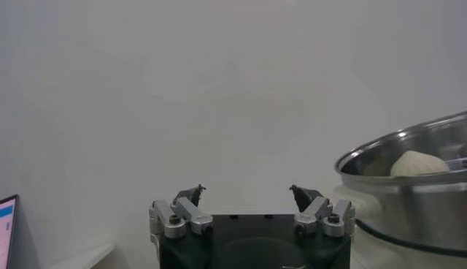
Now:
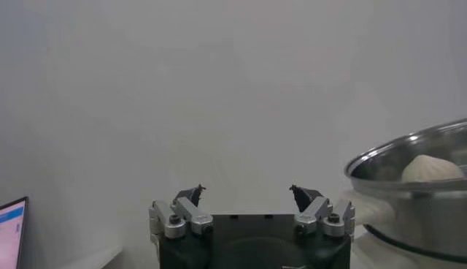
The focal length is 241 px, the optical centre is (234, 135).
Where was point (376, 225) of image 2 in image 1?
[364, 219]
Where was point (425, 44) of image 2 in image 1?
[415, 43]
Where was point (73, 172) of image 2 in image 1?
[64, 170]
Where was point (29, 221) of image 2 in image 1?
[19, 219]
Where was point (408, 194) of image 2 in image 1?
[396, 188]
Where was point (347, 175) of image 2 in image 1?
[337, 170]
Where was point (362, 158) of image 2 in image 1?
[352, 154]
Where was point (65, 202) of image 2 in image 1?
[56, 200]
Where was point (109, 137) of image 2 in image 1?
[101, 134]
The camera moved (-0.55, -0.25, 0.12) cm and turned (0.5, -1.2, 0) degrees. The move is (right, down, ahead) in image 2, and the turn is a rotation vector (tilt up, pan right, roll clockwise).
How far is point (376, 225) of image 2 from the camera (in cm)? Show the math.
Same point in image 1: (364, 219)
Lens distortion: small
Corrected for the turn = (364, 219) rotated by (-0.5, 1.2, 0) degrees = (371, 222)
Shift in x = 371 − 376 = -5 px, too small to triangulate
Depth by eye ≈ 26.0 cm
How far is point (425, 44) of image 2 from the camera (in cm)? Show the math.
Same point in image 1: (415, 43)
Lens distortion: small
Corrected for the turn = (415, 43) rotated by (-0.5, 1.2, 0) degrees = (422, 44)
Shift in x = 422 − 425 = -3 px, too small to triangulate
Depth by eye ≈ 62.5 cm
